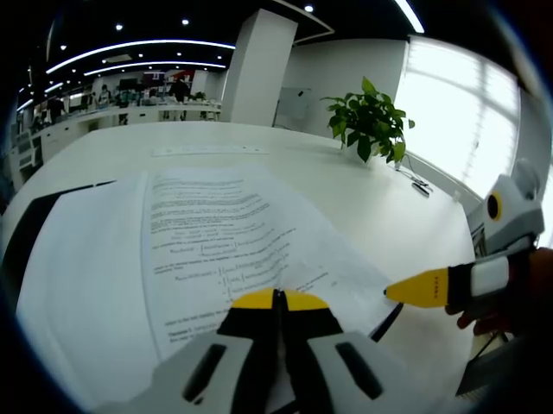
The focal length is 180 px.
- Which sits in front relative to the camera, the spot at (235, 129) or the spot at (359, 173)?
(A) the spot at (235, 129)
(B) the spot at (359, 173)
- B
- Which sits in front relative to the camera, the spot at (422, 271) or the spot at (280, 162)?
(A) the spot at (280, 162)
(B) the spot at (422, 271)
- B
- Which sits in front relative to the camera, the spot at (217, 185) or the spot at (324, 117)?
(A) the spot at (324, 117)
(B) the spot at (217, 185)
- B
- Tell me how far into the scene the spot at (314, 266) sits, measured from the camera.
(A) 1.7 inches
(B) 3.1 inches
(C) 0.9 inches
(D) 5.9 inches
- D
